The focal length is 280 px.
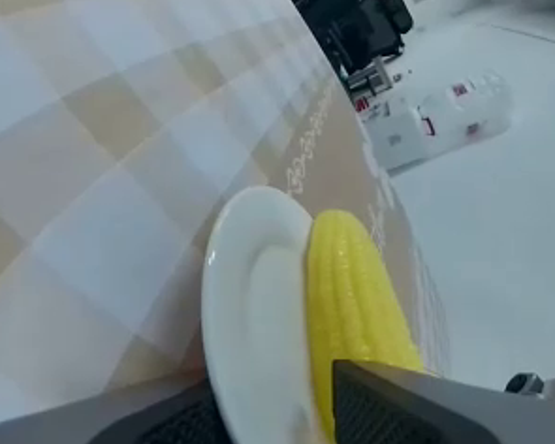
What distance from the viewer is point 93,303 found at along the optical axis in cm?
7.0

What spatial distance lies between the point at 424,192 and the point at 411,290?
0.880 meters

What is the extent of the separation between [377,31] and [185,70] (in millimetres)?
2141

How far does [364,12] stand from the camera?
1617 mm

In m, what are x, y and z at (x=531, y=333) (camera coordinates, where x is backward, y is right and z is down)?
(-0.533, 0.629, 0.278)

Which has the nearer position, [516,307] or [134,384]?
[134,384]

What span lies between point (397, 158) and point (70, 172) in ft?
4.567

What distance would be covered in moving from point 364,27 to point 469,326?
6.336ft

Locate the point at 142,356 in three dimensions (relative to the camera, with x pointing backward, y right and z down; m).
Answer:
(-0.077, -0.041, 0.041)

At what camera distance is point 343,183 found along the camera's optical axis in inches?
10.76

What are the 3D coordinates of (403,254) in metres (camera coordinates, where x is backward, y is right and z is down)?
(-0.404, 0.190, 0.050)

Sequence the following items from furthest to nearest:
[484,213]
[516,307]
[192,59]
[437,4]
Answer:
[437,4] > [484,213] > [516,307] > [192,59]

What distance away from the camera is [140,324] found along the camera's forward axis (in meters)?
0.079

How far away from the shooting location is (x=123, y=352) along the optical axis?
0.238ft

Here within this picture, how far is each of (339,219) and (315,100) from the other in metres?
0.170

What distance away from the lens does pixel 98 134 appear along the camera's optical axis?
3.40 inches

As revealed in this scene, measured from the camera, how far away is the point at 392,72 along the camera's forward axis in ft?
7.981

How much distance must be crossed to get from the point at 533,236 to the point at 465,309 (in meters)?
0.327

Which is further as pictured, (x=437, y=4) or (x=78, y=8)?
(x=437, y=4)

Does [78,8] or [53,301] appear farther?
[78,8]

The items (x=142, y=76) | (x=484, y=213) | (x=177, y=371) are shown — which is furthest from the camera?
(x=484, y=213)

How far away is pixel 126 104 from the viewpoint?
99mm

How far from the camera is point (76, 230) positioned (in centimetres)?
7.2
